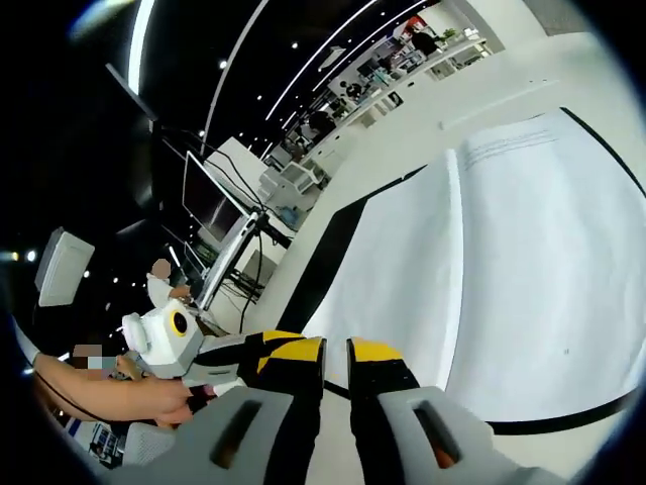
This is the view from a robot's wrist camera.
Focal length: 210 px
How far back from the lens is point (438, 91)? Use cm. A rough figure will do. Answer: Roughly 52 cm
What's the camera's distance to point (437, 319)? Use cm. A rough figure will do. Answer: Roughly 13 cm
Need depth of point (405, 386) from the camera. Use cm. A rough figure will do. Answer: Roughly 7 cm
How far off is point (437, 319) from point (409, 158)? Use cm. A rough figure will do. Answer: Roughly 33 cm
Estimate how far from the lens point (429, 271) is. Use cm. A rough figure will do. Answer: Roughly 17 cm
What is the depth value of point (267, 259)? Use cm. A rough figure will do. Answer: Roughly 194 cm
how far away is point (409, 158) from the camera in this shot
Use cm. A rough figure will do. Answer: Roughly 36 cm
Taking depth into account, what's the distance between point (405, 386) and point (438, 91)? Use cm. A rough figure will do. Answer: Roughly 82 cm
